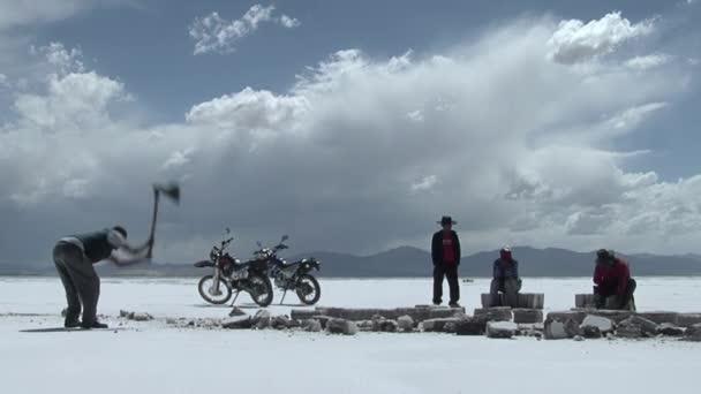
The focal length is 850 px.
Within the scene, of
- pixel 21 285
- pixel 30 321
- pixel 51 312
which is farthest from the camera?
pixel 21 285

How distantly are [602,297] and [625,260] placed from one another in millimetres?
675

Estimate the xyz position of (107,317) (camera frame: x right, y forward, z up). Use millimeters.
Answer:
(-3811, 13414, -1892)

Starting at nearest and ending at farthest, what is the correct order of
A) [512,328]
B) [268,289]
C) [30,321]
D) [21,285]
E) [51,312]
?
[512,328] < [30,321] < [51,312] < [268,289] < [21,285]

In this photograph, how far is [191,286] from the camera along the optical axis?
110 ft

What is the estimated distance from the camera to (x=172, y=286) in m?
33.9

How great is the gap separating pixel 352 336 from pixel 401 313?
2399 mm

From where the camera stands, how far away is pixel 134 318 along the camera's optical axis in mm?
12664

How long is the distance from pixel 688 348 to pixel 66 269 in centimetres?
750

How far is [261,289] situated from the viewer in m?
17.9

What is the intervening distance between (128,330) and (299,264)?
8.08 meters

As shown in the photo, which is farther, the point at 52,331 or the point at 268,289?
the point at 268,289

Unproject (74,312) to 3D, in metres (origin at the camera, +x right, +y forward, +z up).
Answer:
(-3.56, 11.02, -1.49)

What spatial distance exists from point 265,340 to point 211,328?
1815 millimetres

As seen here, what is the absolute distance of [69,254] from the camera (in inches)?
426

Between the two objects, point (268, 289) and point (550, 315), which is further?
point (268, 289)

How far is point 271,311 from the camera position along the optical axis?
51.5 feet

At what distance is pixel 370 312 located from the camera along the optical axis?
12.5m

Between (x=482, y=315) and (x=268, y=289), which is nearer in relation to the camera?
(x=482, y=315)

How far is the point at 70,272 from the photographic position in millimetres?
10891

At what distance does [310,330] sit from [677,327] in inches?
179

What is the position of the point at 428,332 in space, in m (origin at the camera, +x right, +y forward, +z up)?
(0.99, 10.83, -1.72)

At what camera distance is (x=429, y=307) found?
1302 cm
